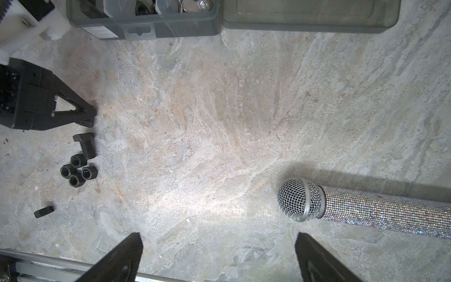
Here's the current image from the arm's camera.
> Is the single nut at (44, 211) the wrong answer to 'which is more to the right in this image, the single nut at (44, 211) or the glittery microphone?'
Yes
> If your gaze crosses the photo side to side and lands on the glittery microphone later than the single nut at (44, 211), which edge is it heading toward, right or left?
Right
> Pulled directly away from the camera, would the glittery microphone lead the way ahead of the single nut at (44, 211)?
No
